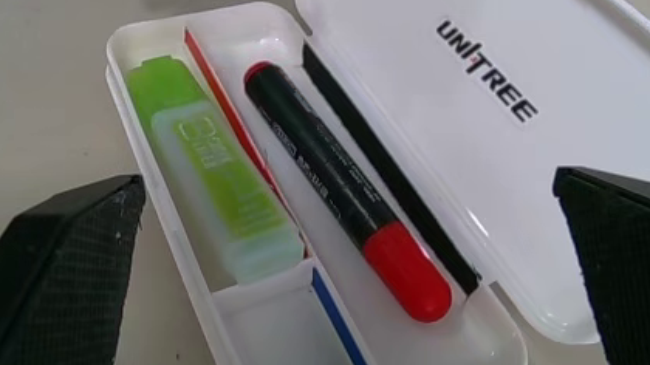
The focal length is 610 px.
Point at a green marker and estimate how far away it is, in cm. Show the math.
Pixel: (242, 228)
Edge pixels: (174, 193), (242, 149)
Span in pixels = √((242 − 174)² + (193 − 149)²) = 81 px
Actual span ≈ 2.9 cm
Depth = focal length × actual span ÷ span in pixels = 610 × 2.9 ÷ 81 = 21.8 cm
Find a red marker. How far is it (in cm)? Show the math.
Pixel: (345, 189)
Edge pixels: (252, 68), (442, 317)
Span in pixels = √((442 − 252)² + (317 − 68)²) = 313 px
Actual span ≈ 12.6 cm
Depth = focal length × actual span ÷ span in pixels = 610 × 12.6 ÷ 313 = 24.6 cm
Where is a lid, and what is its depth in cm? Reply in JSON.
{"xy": [489, 59], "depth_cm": 22.0}
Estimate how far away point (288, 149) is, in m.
0.25
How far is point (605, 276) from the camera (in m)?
0.09
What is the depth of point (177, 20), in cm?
27.3
